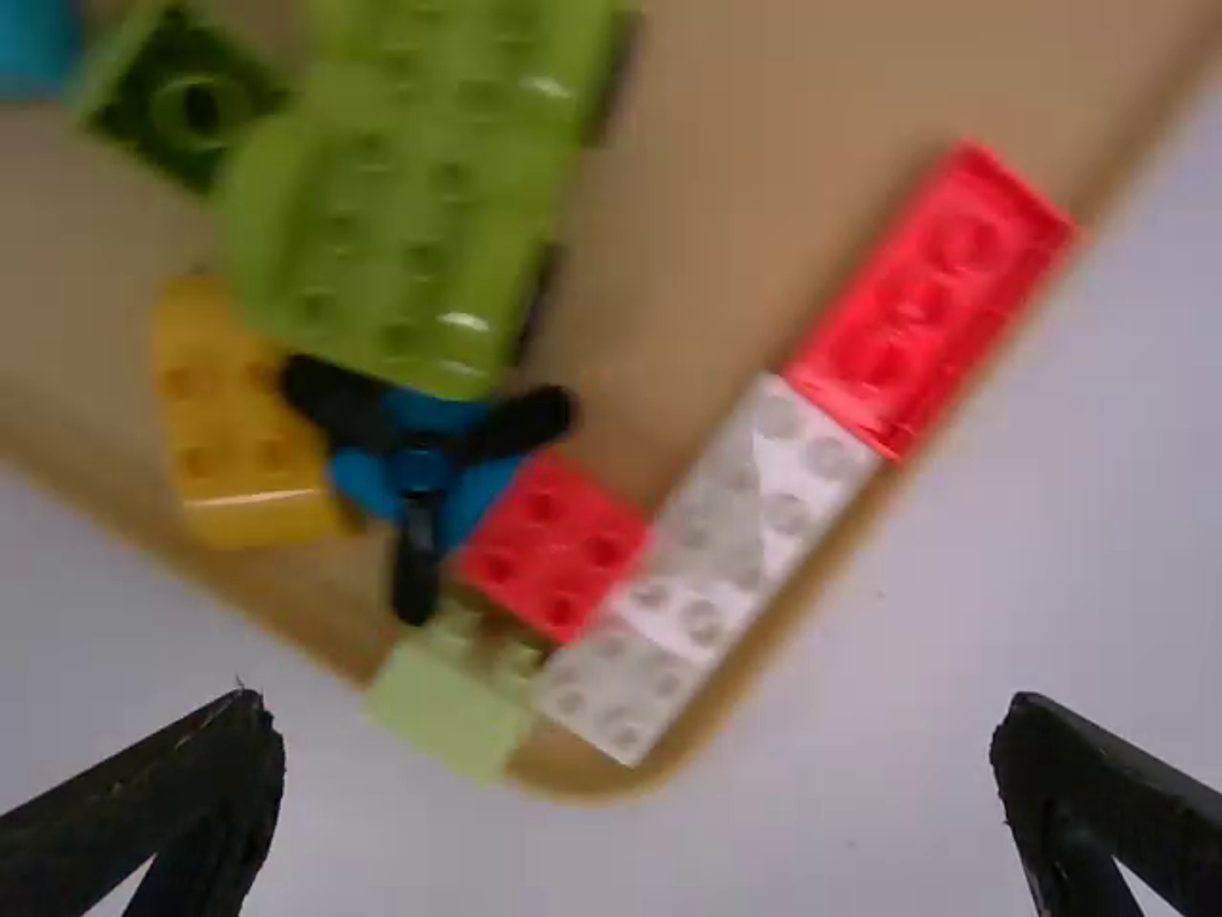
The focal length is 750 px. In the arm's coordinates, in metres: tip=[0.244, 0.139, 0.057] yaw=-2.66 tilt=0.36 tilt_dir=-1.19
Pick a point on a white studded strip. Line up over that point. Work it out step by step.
White studded strip: pixel (697, 553)
Going straight down, the gripper lands at: (619, 593)
Gap right in the image ≈ 0.018 m
Gap up in the image ≈ 0.007 m
Image right, in the arm's axes = (cos(yaw), sin(yaw)) = (cos(-2.66), sin(-2.66)) = (-0.886, -0.463)
Image up, in the arm's axes = (-sin(yaw), cos(yaw)) = (0.463, -0.886)
Move = gap right * image right + gap up * image up = 0.018 * (-0.886, -0.463) + 0.007 * (0.463, -0.886) = (-0.013, -0.015) m
Target = tip + move = (0.244, 0.139) + (-0.013, -0.015) = (0.231, 0.124) m
Length of the move = sqrt((-0.013)^2 + (-0.015)^2) = 0.01985 m
Lined up before moving (within 0.02 m)? 0.01985 < 0.02, so yes
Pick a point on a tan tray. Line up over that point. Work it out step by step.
Tan tray: pixel (1125, 117)
Going straight down, the gripper lands at: (619, 593)
Gap right in the image ≈ 0.119 m
Gap up in the image ≈ 0.106 m
Image right, in the arm's axes = (cos(yaw), sin(yaw)) = (cos(-2.66), sin(-2.66)) = (-0.886, -0.463)
Image up, in the arm's axes = (-sin(yaw), cos(yaw)) = (0.463, -0.886)
Move = gap right * image right + gap up * image up = 0.119 * (-0.886, -0.463) + 0.106 * (0.463, -0.886) = (-0.056, -0.149) m
Target = tip + move = (0.244, 0.139) + (-0.056, -0.149) = (0.188, -0.010) m
Length of the move = sqrt((-0.056)^2 + (-0.149)^2) = 0.159 m
Lined up before moving (within 0.02 m)? 0.159 >= 0.02, so no
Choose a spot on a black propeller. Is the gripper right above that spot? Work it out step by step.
Black propeller: pixel (421, 470)
Going straight down, the gripper lands at: (619, 593)
Gap right in the image ≈ -0.039 m
Gap up in the image ≈ 0.028 m
Image right, in the arm's axes = (cos(yaw), sin(yaw)) = (cos(-2.66), sin(-2.66)) = (-0.886, -0.463)
Image up, in the arm's axes = (-sin(yaw), cos(yaw)) = (0.463, -0.886)
Move = gap right * image right + gap up * image up = -0.039 * (-0.886, -0.463) + 0.028 * (0.463, -0.886) = (0.048, -0.007) m
Target = tip + move = (0.244, 0.139) + (0.048, -0.007) = (0.292, 0.132) m
Length of the move = sqrt(0.048^2 + (-0.007)^2) = 0.049 m
Lined up (within 0.02 m)? 0.049 >= 0.02, so no
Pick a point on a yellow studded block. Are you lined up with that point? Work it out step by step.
Yellow studded block: pixel (237, 430)
Going straight down, the gripper lands at: (619, 593)
Gap right in the image ≈ -0.078 m
Gap up in the image ≈ 0.036 m
Image right, in the arm's axes = (cos(yaw), sin(yaw)) = (cos(-2.66), sin(-2.66)) = (-0.886, -0.463)
Image up, in the arm's axes = (-sin(yaw), cos(yaw)) = (0.463, -0.886)
Move = gap right * image right + gap up * image up = -0.078 * (-0.886, -0.463) + 0.036 * (0.463, -0.886) = (0.086, 0.004) m
Target = tip + move = (0.244, 0.139) + (0.086, 0.004) = (0.330, 0.143) m
Length of the move = sqrt(0.086^2 + 0.004^2) = 0.086 m
Lined up (within 0.02 m)? 0.086 >= 0.02, so no
